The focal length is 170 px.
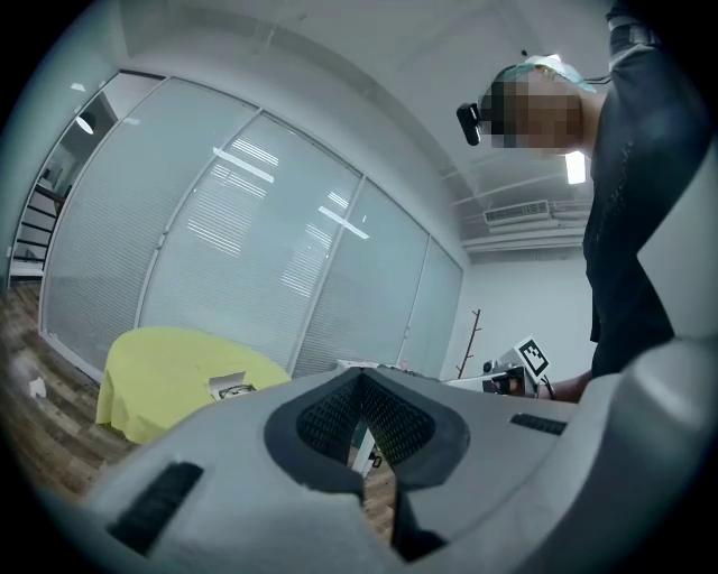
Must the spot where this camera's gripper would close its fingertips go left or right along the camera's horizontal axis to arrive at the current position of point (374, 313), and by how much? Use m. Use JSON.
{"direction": "right", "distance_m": 0.118}

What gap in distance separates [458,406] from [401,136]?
8.637 feet

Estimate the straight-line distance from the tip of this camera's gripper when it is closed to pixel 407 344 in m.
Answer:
1.806

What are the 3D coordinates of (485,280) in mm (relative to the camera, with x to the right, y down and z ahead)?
(1990, -71, 2340)

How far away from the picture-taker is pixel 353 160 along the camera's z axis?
137.7cm

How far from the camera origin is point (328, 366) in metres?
1.251

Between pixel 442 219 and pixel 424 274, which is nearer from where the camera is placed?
pixel 424 274

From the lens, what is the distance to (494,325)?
2018 millimetres

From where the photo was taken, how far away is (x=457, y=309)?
2.382 meters

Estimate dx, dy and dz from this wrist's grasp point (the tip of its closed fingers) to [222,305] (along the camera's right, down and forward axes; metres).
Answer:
(-0.850, 0.071, 0.760)

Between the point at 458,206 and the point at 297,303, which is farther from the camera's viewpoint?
the point at 458,206

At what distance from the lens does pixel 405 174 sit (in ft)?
5.748

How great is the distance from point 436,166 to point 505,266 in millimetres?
1880

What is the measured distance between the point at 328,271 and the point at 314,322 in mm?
389

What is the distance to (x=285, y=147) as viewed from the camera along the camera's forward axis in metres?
1.038

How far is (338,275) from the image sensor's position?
1303 mm

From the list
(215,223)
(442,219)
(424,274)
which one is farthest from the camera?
(442,219)

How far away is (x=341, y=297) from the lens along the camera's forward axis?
1.320 meters

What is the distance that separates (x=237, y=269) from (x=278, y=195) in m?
0.583

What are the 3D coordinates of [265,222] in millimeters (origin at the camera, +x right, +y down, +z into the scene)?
(-631, -419, 1006)

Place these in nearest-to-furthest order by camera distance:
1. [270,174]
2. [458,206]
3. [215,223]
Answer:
[215,223], [270,174], [458,206]

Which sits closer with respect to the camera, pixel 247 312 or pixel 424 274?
pixel 247 312

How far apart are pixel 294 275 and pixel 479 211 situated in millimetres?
2976

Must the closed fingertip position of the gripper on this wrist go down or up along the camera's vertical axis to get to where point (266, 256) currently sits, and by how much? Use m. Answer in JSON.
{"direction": "up", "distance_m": 0.245}

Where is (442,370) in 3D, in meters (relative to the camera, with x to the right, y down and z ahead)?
(1.202, 1.247, 2.177)

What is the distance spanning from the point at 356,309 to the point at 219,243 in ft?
3.591

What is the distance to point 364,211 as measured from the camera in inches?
56.50
